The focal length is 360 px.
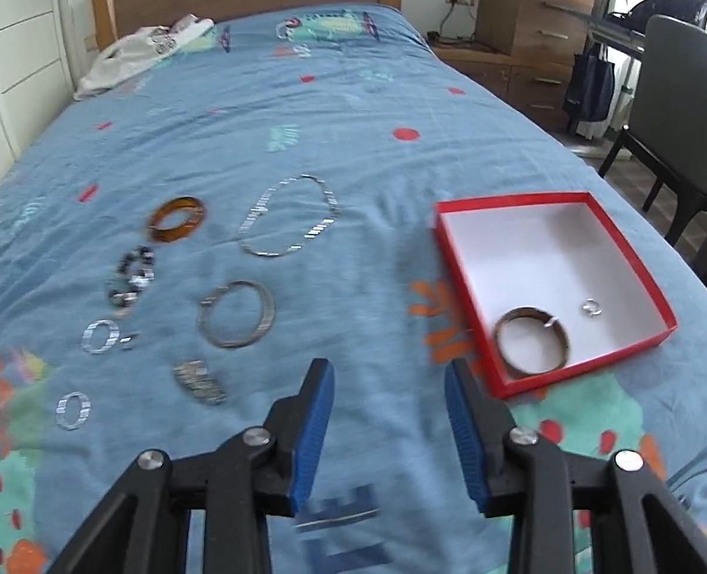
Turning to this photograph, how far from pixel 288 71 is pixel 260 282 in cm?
74.4

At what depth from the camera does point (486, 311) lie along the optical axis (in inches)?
12.57

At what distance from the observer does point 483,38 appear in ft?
4.987

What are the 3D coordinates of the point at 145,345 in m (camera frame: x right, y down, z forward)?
(-0.202, 0.057, 0.306)

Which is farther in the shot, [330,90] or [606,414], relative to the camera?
[330,90]

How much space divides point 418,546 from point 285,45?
136.6cm

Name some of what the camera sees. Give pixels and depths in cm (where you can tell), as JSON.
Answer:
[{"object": "bed", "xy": [336, 112], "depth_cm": 62.1}, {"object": "red box", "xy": [552, 255], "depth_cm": 35.7}, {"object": "dark bangle", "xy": [535, 347]}, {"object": "small silver ring", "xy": [591, 308]}, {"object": "amber bangle", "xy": [177, 220]}, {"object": "beaded bracelet", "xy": [131, 279]}]

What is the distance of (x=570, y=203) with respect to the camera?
37.5 centimetres

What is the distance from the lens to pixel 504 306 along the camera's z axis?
1.055ft

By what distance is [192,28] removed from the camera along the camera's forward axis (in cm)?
106.4

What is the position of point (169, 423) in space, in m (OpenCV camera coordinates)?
(-0.156, 0.114, 0.260)

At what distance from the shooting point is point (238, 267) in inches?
14.03

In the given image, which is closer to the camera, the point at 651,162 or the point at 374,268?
the point at 374,268

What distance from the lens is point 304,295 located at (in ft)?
1.091

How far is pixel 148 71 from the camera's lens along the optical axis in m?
1.015

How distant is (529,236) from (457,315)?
15.3 centimetres

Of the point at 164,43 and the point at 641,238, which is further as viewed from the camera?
the point at 164,43

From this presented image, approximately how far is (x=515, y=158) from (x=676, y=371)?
38.5 cm
